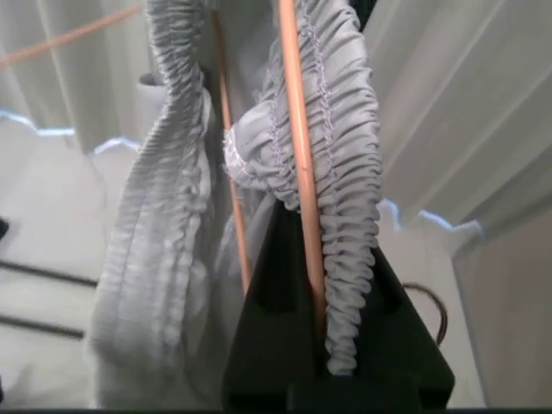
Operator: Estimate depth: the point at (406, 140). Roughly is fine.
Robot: Roughly 119 cm
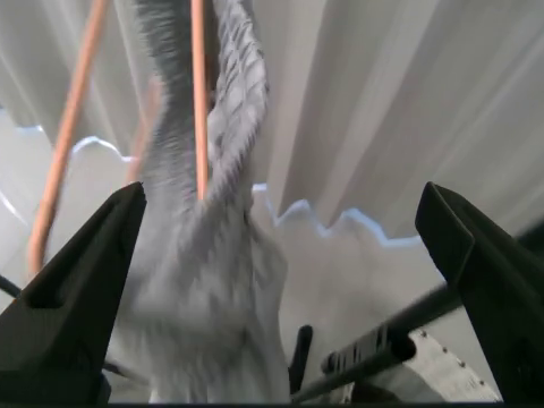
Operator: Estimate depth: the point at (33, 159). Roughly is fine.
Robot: Roughly 123 cm
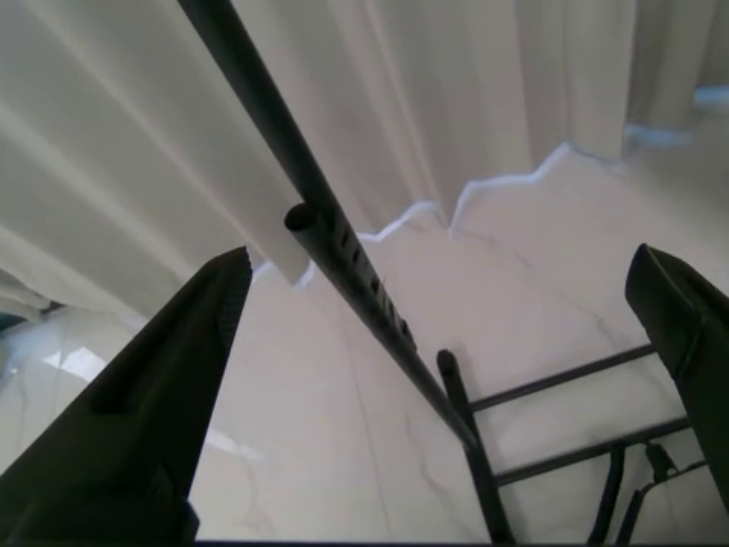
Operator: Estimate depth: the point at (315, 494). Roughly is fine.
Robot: Roughly 96 cm
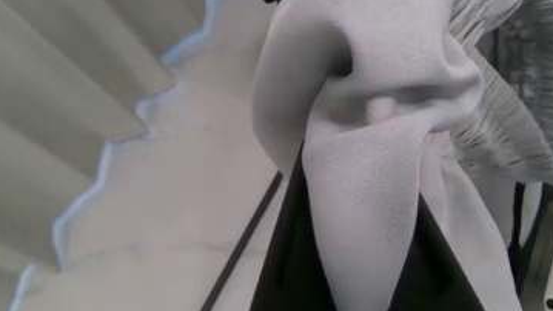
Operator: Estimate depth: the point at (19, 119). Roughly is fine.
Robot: Roughly 116 cm
